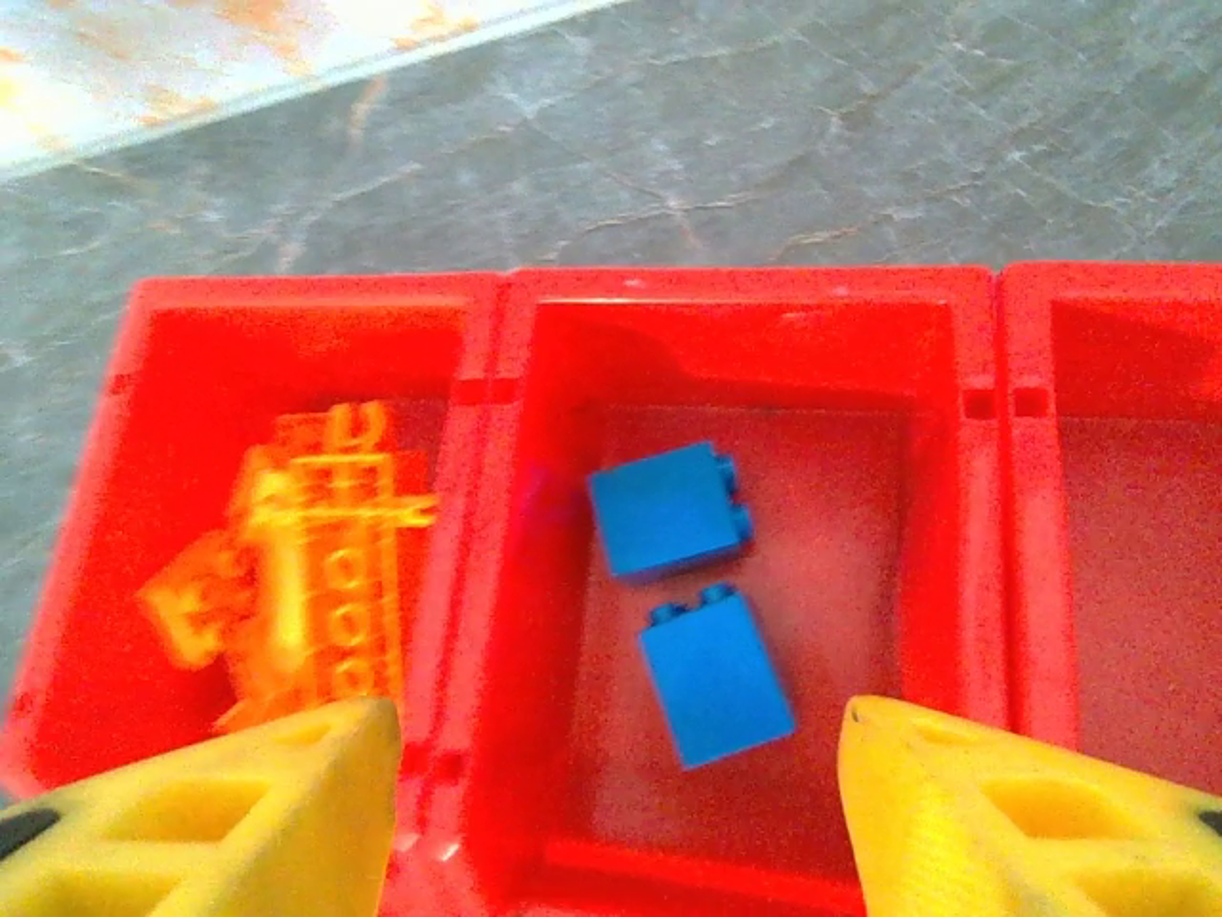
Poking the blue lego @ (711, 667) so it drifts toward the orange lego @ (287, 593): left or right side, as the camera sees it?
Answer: right
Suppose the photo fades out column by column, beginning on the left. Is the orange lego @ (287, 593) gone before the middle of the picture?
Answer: yes
